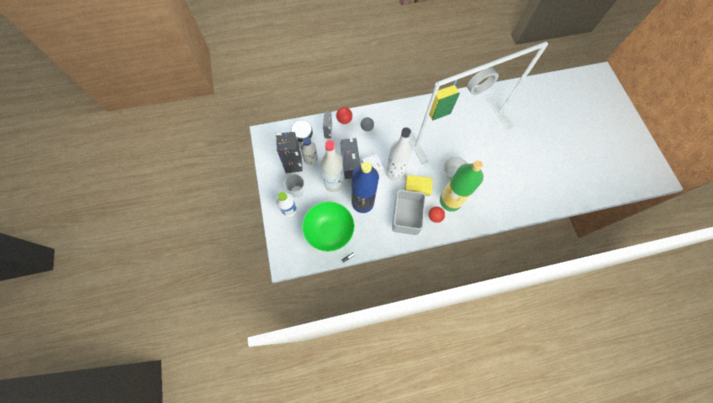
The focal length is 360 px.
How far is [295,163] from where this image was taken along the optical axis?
52.31 inches

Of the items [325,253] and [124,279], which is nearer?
[325,253]

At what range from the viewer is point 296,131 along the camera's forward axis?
4.675 feet

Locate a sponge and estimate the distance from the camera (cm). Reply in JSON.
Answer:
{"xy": [419, 184], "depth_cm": 135.4}

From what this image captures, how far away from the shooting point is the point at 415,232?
1.291 m

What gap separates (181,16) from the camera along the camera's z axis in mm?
1963

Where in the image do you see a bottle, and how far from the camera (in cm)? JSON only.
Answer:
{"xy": [286, 204], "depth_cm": 123.7}

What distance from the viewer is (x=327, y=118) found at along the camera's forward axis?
1.386m

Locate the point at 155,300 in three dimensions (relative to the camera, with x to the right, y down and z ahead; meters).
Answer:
(-1.065, 0.527, 1.887)

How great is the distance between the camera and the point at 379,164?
54.50 inches

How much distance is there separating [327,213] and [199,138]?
1.339 m

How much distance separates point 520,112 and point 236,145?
1610mm

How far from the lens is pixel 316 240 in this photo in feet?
4.229

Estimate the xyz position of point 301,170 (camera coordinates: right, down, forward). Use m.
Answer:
(-0.214, -0.122, 1.386)

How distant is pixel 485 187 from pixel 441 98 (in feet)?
1.478

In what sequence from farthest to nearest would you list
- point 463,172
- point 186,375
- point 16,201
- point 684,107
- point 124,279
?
point 16,201 > point 124,279 > point 186,375 > point 684,107 > point 463,172

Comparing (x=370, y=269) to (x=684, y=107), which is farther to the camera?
(x=370, y=269)

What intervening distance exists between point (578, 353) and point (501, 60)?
1.575m

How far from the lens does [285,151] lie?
1.239 meters
